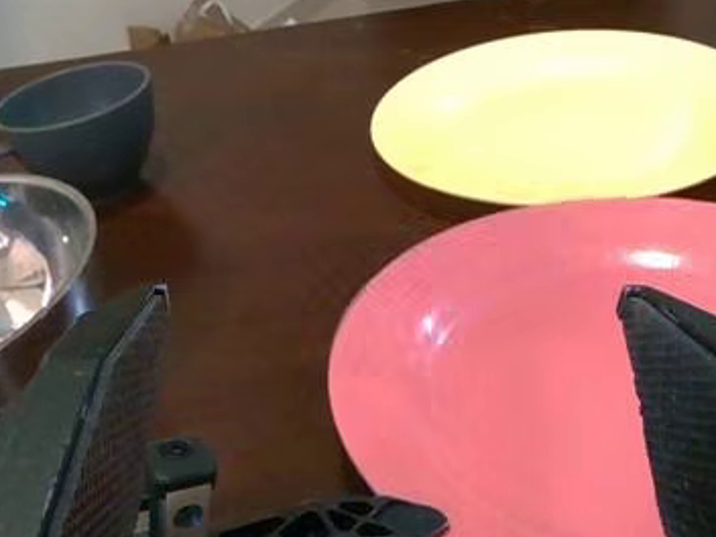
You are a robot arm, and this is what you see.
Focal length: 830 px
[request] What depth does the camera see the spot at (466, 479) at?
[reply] 0.274 m
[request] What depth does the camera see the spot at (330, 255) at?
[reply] 0.398 m
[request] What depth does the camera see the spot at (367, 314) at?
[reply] 0.321 m
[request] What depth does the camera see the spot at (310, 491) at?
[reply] 0.280 m
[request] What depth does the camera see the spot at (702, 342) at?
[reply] 0.092 m
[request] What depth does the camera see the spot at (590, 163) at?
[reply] 0.425 m
